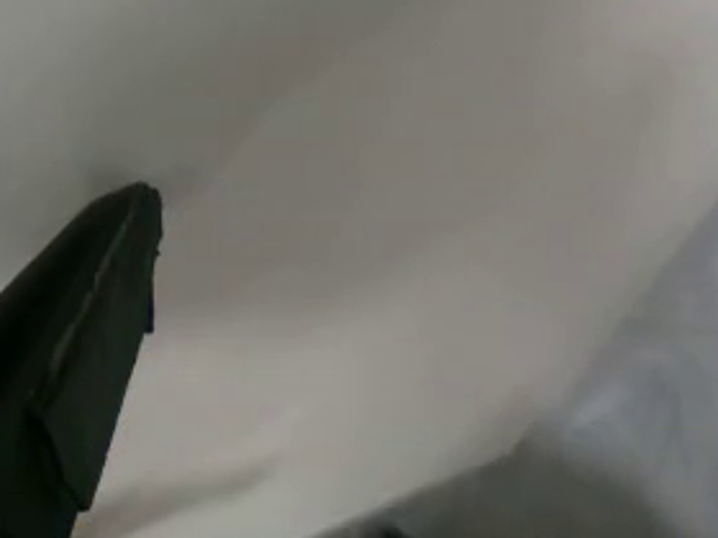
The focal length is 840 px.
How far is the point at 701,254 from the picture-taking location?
69.3 cm

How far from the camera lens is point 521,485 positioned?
0.735m

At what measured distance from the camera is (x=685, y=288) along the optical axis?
69.4 centimetres

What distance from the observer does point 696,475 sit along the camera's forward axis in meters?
0.678

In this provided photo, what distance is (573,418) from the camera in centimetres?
72.1
